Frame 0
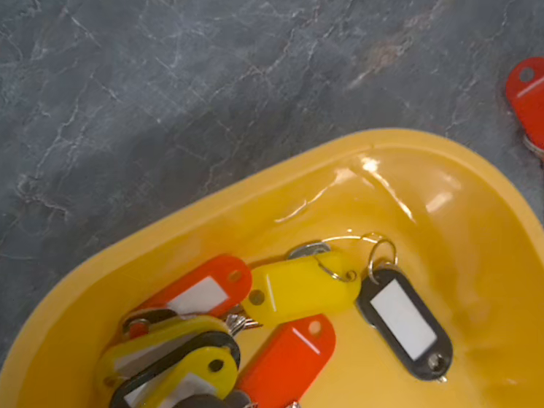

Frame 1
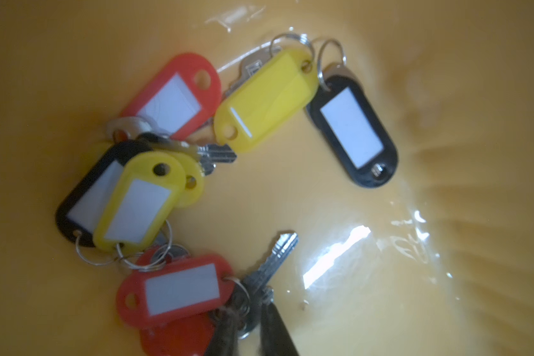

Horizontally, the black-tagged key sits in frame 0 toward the right.
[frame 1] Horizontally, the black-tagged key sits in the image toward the left.
